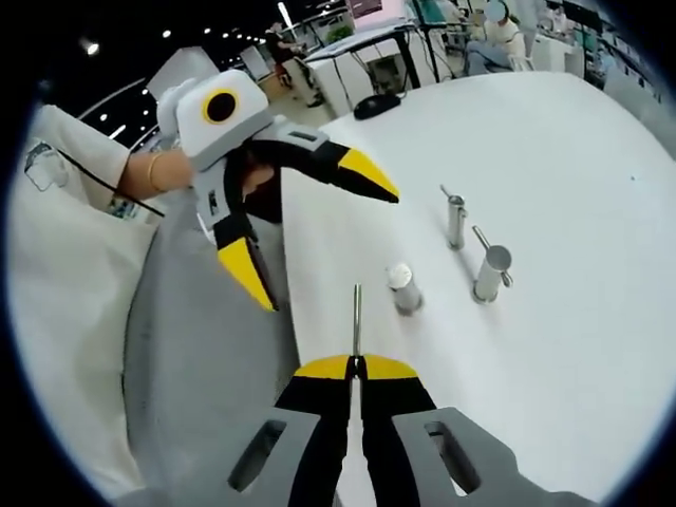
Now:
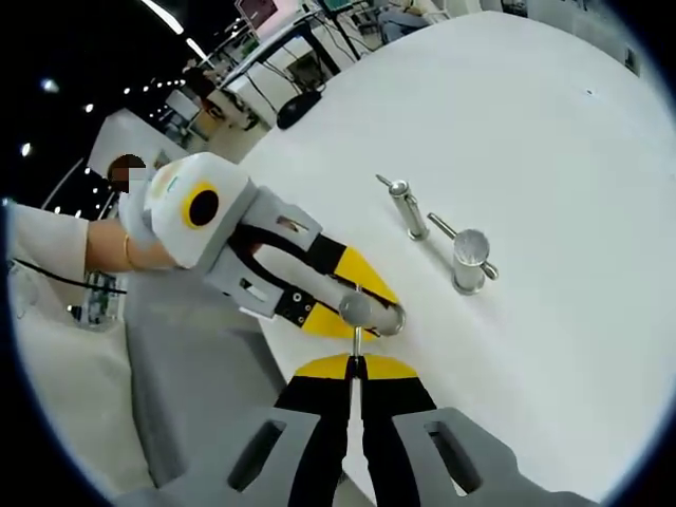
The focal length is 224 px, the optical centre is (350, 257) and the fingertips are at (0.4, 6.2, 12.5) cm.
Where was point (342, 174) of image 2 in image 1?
[405, 177]
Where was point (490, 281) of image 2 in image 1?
[504, 290]
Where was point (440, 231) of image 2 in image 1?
[478, 242]
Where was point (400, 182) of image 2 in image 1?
[458, 195]
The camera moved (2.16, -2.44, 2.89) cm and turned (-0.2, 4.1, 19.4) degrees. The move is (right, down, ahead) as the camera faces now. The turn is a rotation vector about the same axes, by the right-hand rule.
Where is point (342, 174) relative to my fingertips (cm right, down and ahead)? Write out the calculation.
In image 1: (405, 177)
Lens distortion: too large to triangulate
Estimated depth ~ 25.0 cm
Right of the camera ~ -0.9 cm
Down from the camera ~ -9.7 cm
From the fingertips = (right, down, depth) - fingertips = (-0.9, -9.7, 25.0) - (0.4, 6.2, 12.5) = (-1.3, -15.9, 12.5) cm
If I closed now, would that point be between the fingertips? no
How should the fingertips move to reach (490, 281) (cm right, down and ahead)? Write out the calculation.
In image 1: (504, 290)
Lens distortion: too large to triangulate
Estimated depth ~ 14.2 cm
Right of the camera ~ 10.4 cm
Down from the camera ~ 1.8 cm
From the fingertips = (right, down, depth) - fingertips = (10.4, 1.8, 14.2) - (0.4, 6.2, 12.5) = (10.0, -4.4, 1.7) cm
If I closed now, would that point be between the fingertips? no
